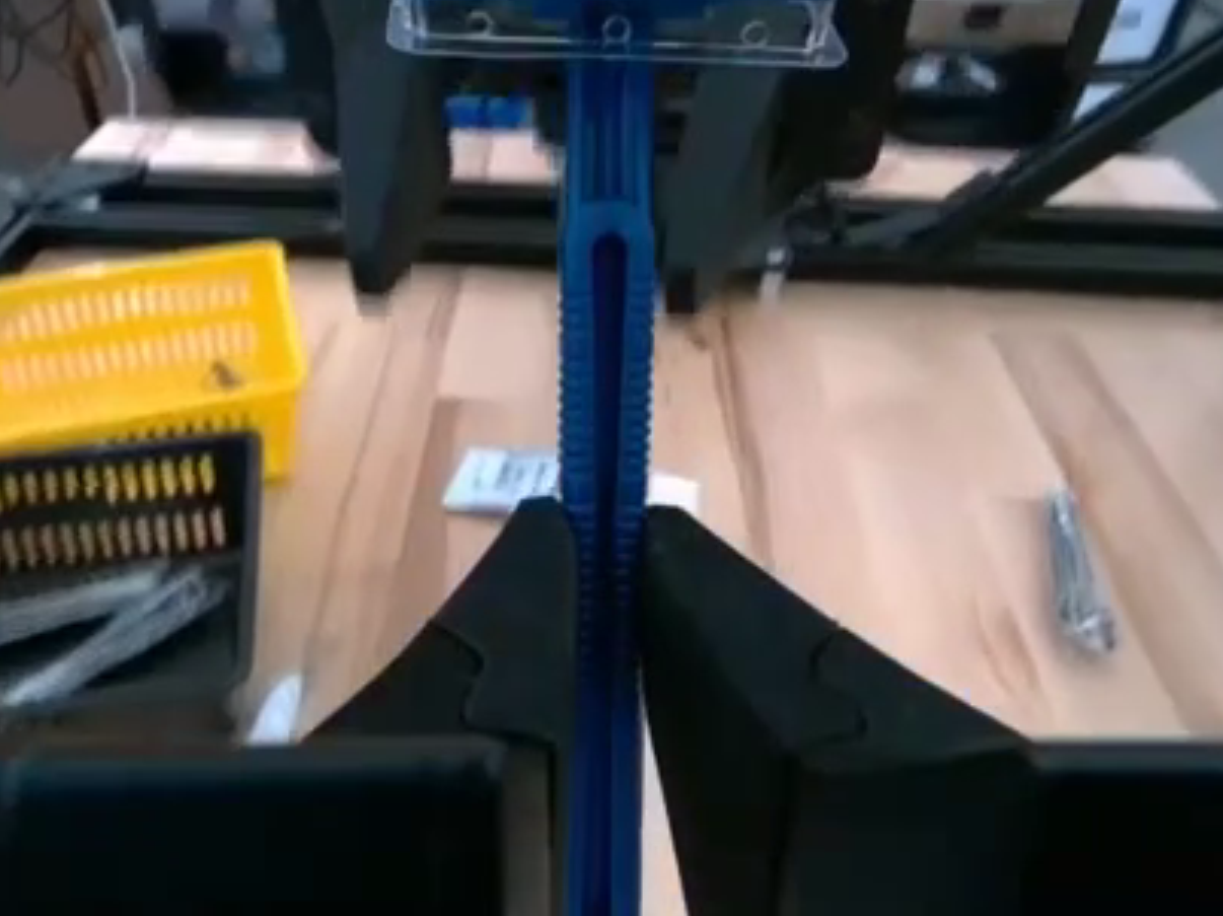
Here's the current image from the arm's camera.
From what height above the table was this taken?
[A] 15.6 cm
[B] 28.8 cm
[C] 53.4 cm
B
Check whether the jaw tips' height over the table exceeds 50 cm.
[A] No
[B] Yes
A
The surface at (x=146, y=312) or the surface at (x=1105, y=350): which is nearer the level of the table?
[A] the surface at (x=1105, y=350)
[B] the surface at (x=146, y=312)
A
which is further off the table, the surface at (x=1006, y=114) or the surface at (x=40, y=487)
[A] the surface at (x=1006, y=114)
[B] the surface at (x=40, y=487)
A
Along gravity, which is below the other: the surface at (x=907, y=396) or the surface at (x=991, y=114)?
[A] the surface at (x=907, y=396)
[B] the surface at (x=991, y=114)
A
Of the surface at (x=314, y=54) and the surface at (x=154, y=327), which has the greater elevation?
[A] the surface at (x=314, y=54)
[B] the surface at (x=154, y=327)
A
